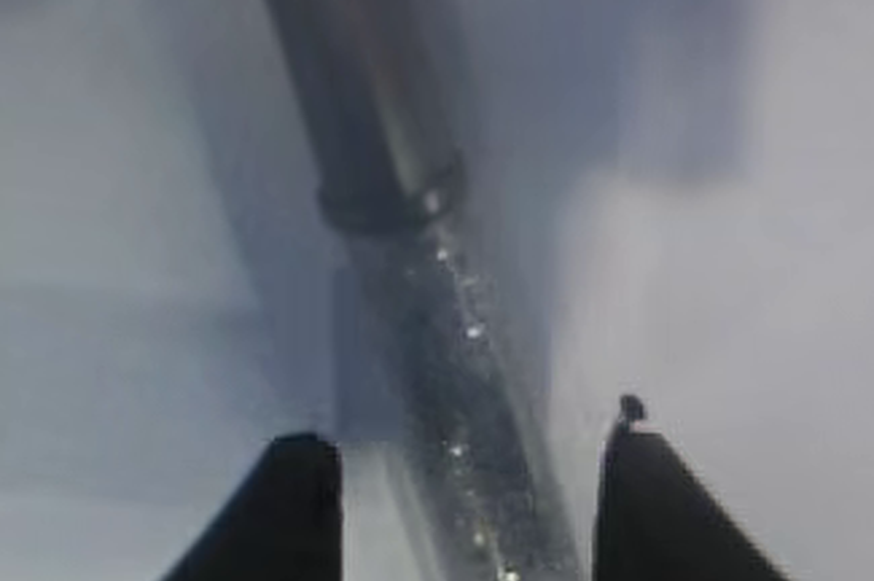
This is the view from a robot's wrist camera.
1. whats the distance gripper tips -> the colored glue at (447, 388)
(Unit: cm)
It measures 1.4 cm.
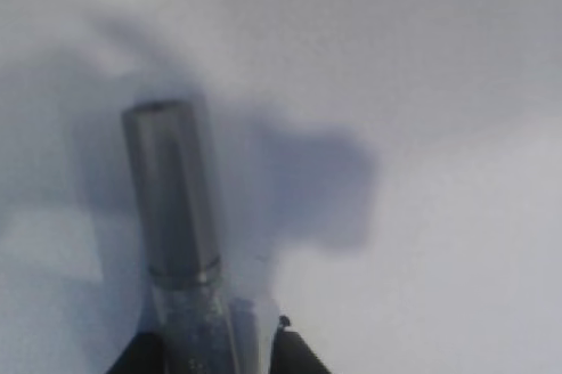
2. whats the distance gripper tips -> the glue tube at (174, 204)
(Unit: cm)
It measures 4.0 cm.
